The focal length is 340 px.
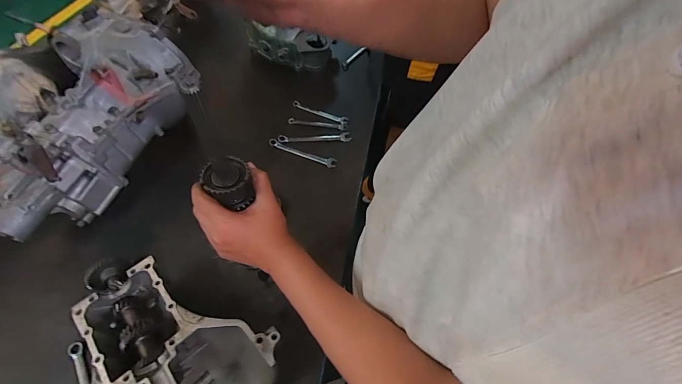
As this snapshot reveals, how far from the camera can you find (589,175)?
0.483 ft

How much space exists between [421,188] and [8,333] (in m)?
0.775

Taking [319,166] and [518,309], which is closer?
[518,309]

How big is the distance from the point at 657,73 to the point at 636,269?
0.079m

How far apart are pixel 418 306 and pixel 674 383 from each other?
19.6 cm

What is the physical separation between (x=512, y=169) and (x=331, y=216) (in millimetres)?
625

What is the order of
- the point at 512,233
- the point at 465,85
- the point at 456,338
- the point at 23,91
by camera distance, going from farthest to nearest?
the point at 23,91, the point at 465,85, the point at 456,338, the point at 512,233

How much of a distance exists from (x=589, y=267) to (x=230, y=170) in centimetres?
36.7

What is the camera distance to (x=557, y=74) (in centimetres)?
18.1

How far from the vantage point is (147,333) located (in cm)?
56.1

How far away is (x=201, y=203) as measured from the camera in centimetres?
39.7

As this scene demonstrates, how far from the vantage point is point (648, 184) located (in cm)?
12.8

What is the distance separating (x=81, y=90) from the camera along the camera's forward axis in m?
0.693

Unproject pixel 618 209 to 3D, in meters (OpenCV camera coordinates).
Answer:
(0.113, 0.007, 0.138)

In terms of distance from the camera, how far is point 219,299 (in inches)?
25.07

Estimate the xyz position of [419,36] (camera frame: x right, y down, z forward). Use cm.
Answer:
(8.1, -15.9, 35.0)

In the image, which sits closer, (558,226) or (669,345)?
(669,345)

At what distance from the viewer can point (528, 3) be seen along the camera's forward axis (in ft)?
0.702

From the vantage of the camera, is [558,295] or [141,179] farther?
[141,179]

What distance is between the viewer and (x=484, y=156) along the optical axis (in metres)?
0.225

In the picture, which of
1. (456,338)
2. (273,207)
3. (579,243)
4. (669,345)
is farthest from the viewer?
(273,207)

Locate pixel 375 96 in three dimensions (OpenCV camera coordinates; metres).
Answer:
(0.107, -0.296, 1.054)

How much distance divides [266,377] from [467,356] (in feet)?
1.383
